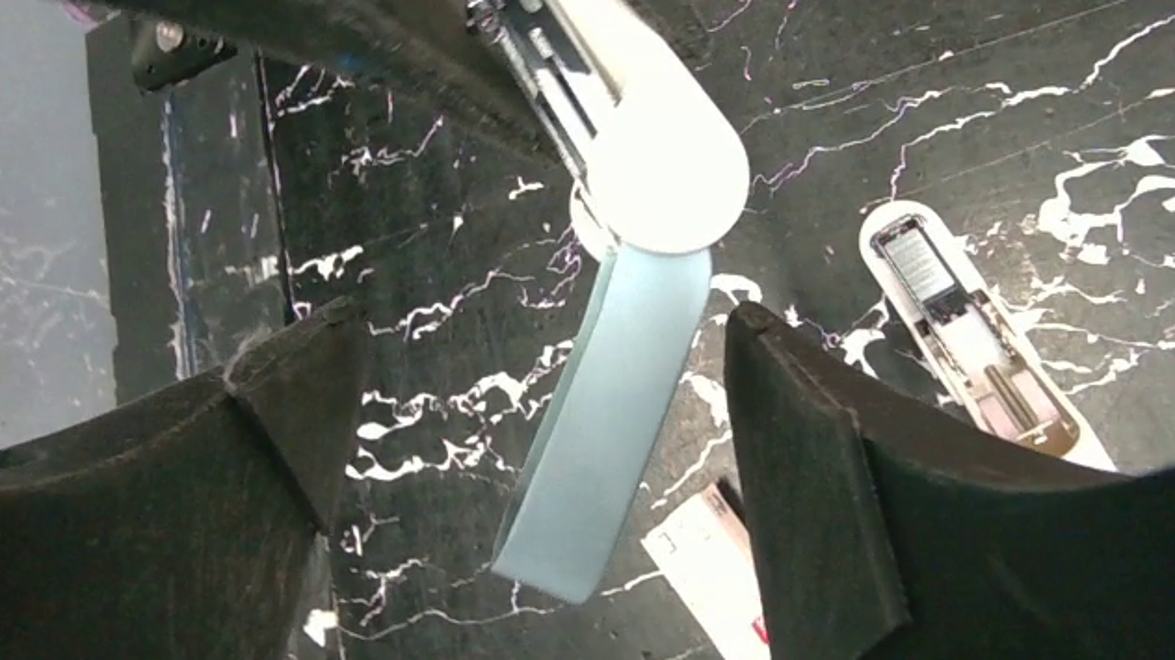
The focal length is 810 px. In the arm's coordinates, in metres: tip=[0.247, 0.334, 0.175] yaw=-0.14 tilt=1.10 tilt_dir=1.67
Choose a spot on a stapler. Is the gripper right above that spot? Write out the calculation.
Stapler: pixel (644, 138)
Going straight down, the gripper lands at: (742, 340)
Error right in the picture: about 0.027 m (measured in the arm's xy plane; from this camera angle, the point appears left of the landing spot)
Error up in the picture: about 0.026 m
Picture right, in the arm's axes = (cos(yaw), sin(yaw)) = (cos(-0.14), sin(-0.14)) = (0.990, -0.140)
Picture up, in the arm's axes = (-sin(yaw), cos(yaw)) = (0.140, 0.990)
Move = error right * picture right + error up * picture up = 0.027 * (0.990, -0.140) + 0.026 * (0.140, 0.990) = (0.030, 0.022) m
New position = tip + move = (0.247, 0.334) + (0.030, 0.022) = (0.277, 0.356) m
Distance to move = sqrt(0.030^2 + 0.022^2) = 0.037 m
Lined up (within 0.02 m)? 0.037 >= 0.02, so no
